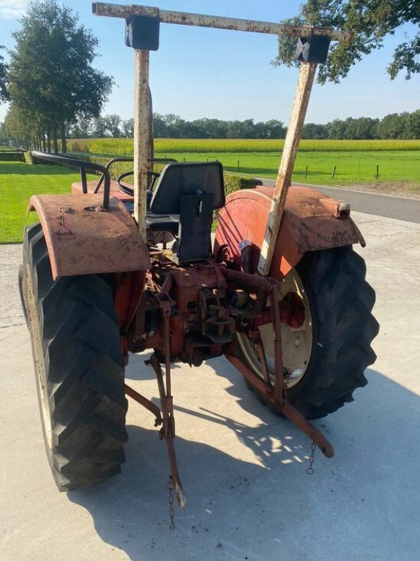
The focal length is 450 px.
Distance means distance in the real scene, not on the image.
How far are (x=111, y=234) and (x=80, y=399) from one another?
776mm

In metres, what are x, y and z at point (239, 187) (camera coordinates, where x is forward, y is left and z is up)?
(14.40, -0.95, 2.97)

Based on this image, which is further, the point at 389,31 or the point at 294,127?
the point at 389,31

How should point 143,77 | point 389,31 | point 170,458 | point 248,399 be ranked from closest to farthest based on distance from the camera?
point 143,77, point 170,458, point 248,399, point 389,31

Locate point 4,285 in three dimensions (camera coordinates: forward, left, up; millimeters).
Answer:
(5659, 2596, -60)

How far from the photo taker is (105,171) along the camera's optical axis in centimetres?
228

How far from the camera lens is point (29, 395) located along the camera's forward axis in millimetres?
3304

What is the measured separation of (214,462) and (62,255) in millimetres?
1590

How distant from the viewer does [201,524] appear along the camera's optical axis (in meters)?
2.28

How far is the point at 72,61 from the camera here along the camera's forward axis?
36610 mm

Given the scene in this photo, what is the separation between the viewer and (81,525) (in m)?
2.25

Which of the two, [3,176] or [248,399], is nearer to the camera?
[248,399]

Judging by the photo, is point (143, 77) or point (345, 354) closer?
point (143, 77)

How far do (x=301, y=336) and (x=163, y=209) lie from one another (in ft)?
4.31

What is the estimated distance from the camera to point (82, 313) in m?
2.05

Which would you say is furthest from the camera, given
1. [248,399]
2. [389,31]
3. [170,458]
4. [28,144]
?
[28,144]

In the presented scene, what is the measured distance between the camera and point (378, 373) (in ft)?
12.7

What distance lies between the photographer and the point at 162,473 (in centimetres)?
263

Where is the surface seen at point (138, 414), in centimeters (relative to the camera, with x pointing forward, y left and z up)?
(315, 50, -95)

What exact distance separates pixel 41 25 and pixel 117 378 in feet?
140

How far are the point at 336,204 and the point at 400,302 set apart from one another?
133 inches

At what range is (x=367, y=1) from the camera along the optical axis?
13457 mm

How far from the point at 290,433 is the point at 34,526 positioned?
1.66 metres
